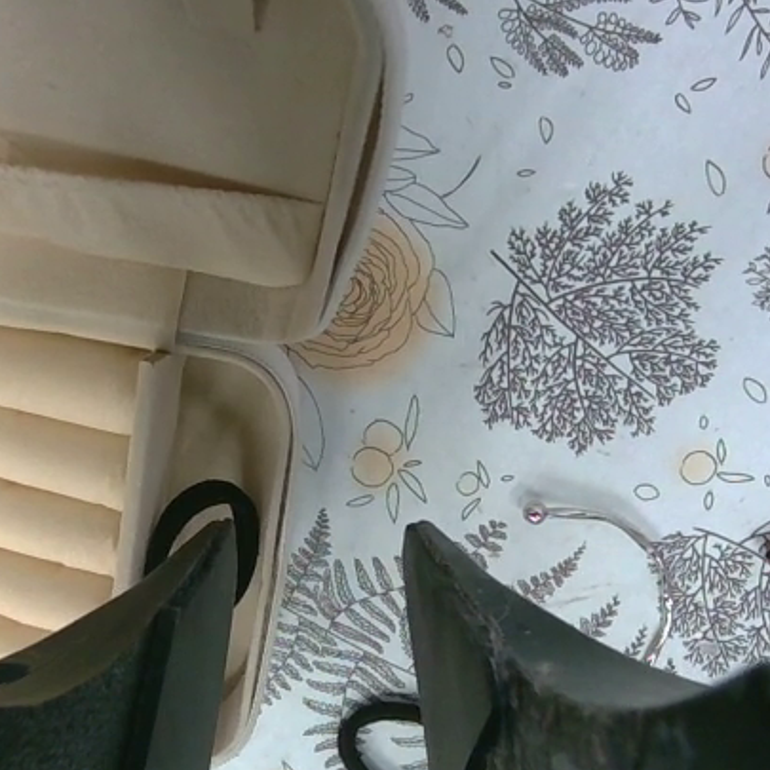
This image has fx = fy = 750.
Prompt: Splitting the image down the middle and listing items per half, on which half's list, left or right, does the beige jewelry box at column 124, row 162 appear?
Response: left

Prompt: If you swept your gaze across the photo from one side edge to the other, which edge, right or left, should you start from to reach the beige jewelry box at column 124, row 162 as early as possible?
Response: left

